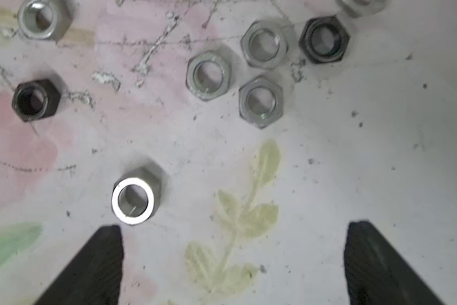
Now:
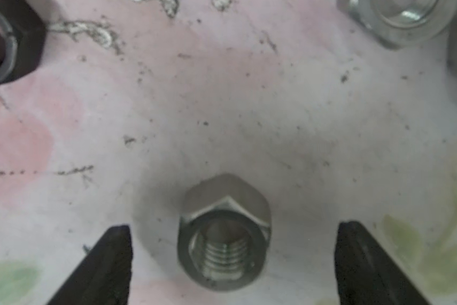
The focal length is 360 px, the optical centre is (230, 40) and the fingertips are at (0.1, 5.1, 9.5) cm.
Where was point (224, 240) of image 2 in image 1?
[132, 201]
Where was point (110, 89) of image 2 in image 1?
[87, 125]
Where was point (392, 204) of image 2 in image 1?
[222, 183]
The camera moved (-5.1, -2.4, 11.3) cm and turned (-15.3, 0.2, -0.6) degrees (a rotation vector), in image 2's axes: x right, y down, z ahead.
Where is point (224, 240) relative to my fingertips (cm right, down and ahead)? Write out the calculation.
Match in image 1: (132, 201)
Lens distortion: small
Without the rotation = (132, 201) rotated by (15.3, -0.2, 0.6) degrees = (137, 95)
Parallax in y = 95 - 240 = -145 px
Pixels from centre = 95 - 40 = 55 px
Depth = (focal length × move down - pixels from centre × move ahead) / parallax = (360 × (-2.4) - 55 × 11.3) / (-145) = (-864 - 621.5) / (-145) = -1485.5 / (-145) = 10.2 cm
Right of the camera ≈ -0.2 cm
Down from the camera ≈ 5.2 cm
Offset = (right, down, depth) - fingertips = (-0.2, 5.2, 10.2) - (0.1, 5.1, 9.5) = (-0.3, 0.1, 0.7) cm
If I closed now, would that point be between the fingertips? maybe
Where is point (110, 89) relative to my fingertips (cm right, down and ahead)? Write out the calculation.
Match in image 1: (87, 125)
Lens distortion: small, but non-square pixels can throw off triangulation
Estimated depth ≈ 9.6 cm
Right of the camera = (x - centre x) × depth / focal length = (110 - 230) × 9.6 / 360 = -3.2 cm
Down from the camera = (y - centre y) × depth / focal length = (89 - 40) × 9.6 / 360 = 1.3 cm
Offset = (right, down, depth) - fingertips = (-3.2, 1.3, 9.6) - (0.1, 5.1, 9.5) = (-3.3, -3.8, 0.1) cm
If I closed now, would that point be between the fingertips? no
